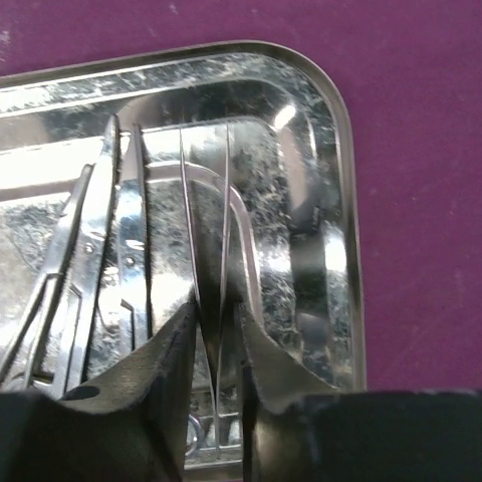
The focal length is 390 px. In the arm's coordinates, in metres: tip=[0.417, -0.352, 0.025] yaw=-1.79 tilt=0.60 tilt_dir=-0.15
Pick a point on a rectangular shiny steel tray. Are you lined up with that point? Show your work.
Rectangular shiny steel tray: at (2, 146)
Where the gripper would land if it went straight down: (216, 304)
Gap right in the image ≈ -0.078 m
Gap up in the image ≈ 0.059 m
Image right, in the arm's axes = (cos(yaw), sin(yaw)) = (cos(-1.79), sin(-1.79)) = (-0.217, -0.976)
Image up, in the arm's axes = (-sin(yaw), cos(yaw)) = (0.976, -0.217)
Move = gap right · image right + gap up · image up = -0.078 · (-0.217, -0.976) + 0.059 · (0.976, -0.217) = (0.075, 0.063) m
Target = tip + move = (0.417, -0.352) + (0.075, 0.063) = (0.492, -0.289) m
Length of the move = √(0.075² + 0.063²) = 0.098 m
Lined up (within 0.02 m)? 0.098 ≥ 0.02, so no
